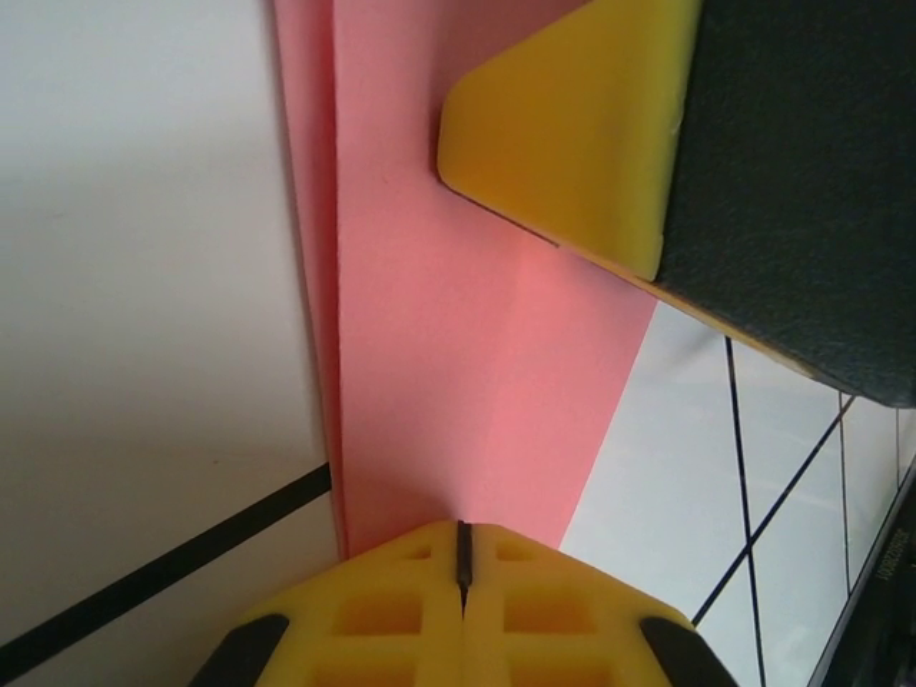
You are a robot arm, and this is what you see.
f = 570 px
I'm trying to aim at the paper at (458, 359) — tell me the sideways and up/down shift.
0.1 centimeters to the left, 2.8 centimeters up
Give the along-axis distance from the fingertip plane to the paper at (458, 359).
1.5 centimeters
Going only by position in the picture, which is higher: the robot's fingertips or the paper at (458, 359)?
the paper at (458, 359)
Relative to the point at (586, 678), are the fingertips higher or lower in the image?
higher
